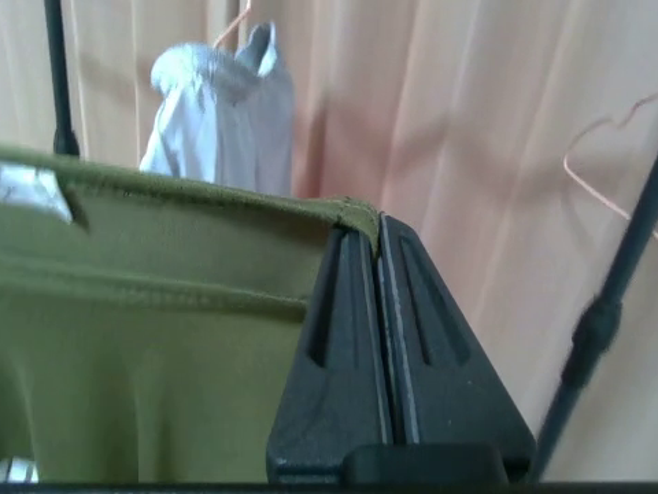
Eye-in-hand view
closer one? the spot at pixel (654, 111) / the spot at pixel (472, 254)
Reply in plain English. -> Comparing the spot at pixel (654, 111) with the spot at pixel (472, 254), the nearer to the camera is the spot at pixel (654, 111).
Where along the depth axis is the spot at pixel (495, 80), counting from the camera? Reply in plain English. -> From where the picture was taken, the spot at pixel (495, 80) is about 0.596 m away.
Find the distance between the spot at pixel (654, 111) and the spot at pixel (539, 63). Reply in plain English. -> The distance of the spot at pixel (654, 111) from the spot at pixel (539, 63) is about 0.152 m.
